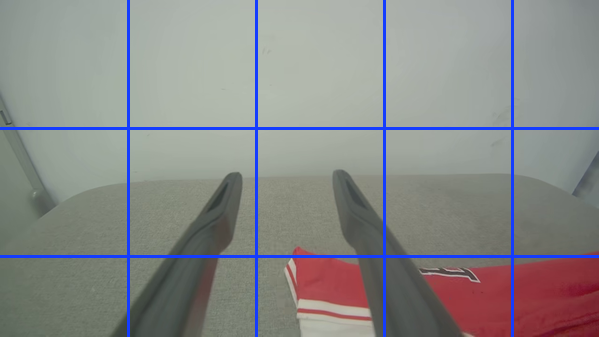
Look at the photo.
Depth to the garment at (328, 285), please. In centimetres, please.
25.4
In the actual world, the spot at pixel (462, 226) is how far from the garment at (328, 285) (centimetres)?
25.3
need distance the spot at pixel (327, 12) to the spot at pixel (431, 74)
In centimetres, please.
32.7
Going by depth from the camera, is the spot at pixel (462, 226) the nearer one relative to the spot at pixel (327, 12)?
yes
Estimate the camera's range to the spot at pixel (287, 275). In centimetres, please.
27.0
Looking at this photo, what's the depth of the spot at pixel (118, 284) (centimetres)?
25.2
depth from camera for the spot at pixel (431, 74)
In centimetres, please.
62.2
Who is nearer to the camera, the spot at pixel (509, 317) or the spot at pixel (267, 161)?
spot at pixel (509, 317)
